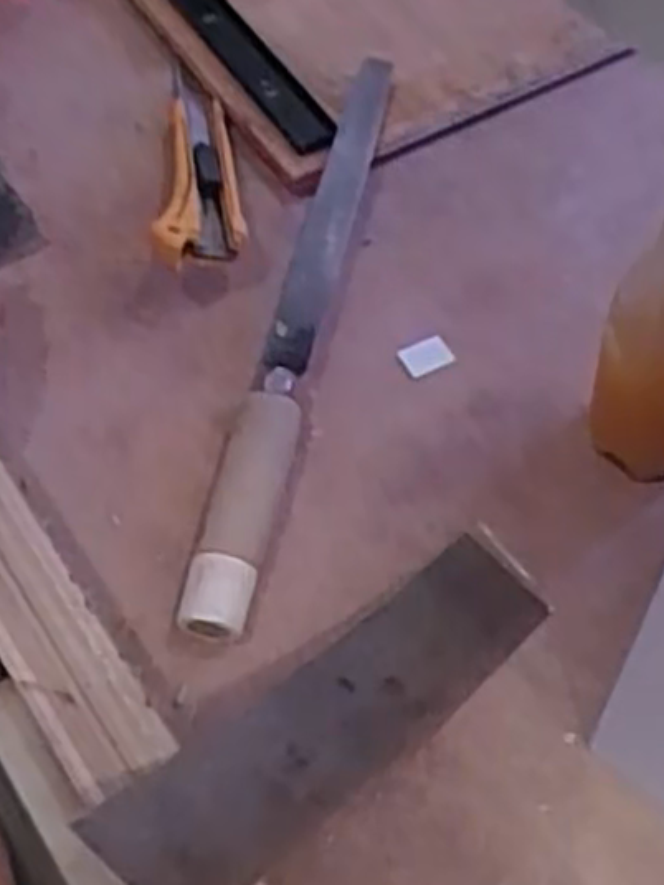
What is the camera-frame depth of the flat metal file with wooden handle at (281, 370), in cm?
55.1
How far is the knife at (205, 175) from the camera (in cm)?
58.7
